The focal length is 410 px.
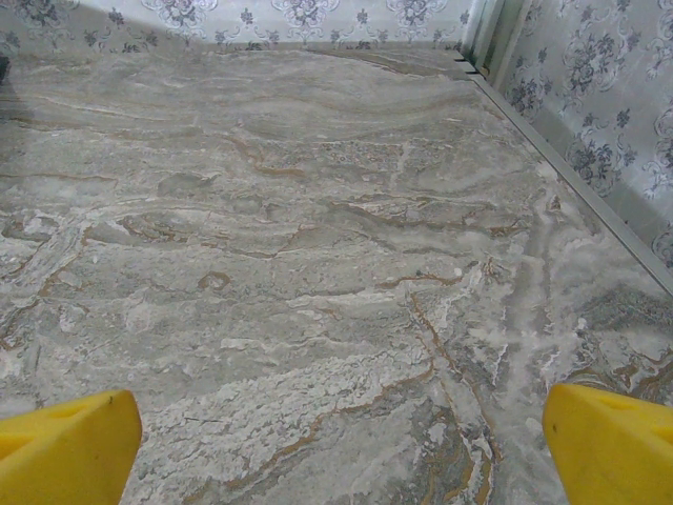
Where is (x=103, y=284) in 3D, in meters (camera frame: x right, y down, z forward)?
(-0.111, 0.015, 0.193)

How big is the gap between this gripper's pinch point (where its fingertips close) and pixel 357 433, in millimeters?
72

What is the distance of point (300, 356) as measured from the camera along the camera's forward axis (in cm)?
17.7

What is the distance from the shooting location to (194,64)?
348mm

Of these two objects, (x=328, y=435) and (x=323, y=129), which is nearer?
(x=328, y=435)

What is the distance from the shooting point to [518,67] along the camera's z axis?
43.3cm

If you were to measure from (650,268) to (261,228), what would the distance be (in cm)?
22.0

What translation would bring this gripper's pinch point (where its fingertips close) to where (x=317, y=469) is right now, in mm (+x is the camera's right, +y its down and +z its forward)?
(-9, 43, 54)

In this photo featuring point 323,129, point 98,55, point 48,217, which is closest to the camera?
point 48,217

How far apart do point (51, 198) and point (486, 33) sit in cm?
44.1

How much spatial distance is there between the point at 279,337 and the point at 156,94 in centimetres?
23.4

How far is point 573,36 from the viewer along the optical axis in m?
0.36

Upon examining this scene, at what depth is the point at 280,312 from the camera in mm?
190

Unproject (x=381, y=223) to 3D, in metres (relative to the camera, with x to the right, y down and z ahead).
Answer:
(0.025, -0.017, 0.236)

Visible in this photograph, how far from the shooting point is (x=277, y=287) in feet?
0.66

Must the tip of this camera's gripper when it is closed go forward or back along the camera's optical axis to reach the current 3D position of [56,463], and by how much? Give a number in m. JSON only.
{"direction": "back", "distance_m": 0.024}

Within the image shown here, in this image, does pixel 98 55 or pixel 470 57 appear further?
pixel 470 57

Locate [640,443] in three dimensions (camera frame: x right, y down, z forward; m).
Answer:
(0.049, 0.031, 0.066)

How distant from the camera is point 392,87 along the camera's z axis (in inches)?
13.73

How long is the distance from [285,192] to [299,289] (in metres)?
0.07

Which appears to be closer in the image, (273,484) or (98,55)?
(273,484)

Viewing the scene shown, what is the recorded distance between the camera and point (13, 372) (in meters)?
0.16

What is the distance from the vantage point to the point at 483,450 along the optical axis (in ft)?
0.51

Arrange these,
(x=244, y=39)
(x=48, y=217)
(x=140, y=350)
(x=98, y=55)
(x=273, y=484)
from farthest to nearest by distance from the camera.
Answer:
(x=244, y=39), (x=98, y=55), (x=48, y=217), (x=140, y=350), (x=273, y=484)

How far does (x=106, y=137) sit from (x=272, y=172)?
0.12 m

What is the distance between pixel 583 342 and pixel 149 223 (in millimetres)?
227

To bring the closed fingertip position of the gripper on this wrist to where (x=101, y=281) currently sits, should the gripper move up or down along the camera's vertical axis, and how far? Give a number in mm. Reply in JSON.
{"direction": "up", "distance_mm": 22}
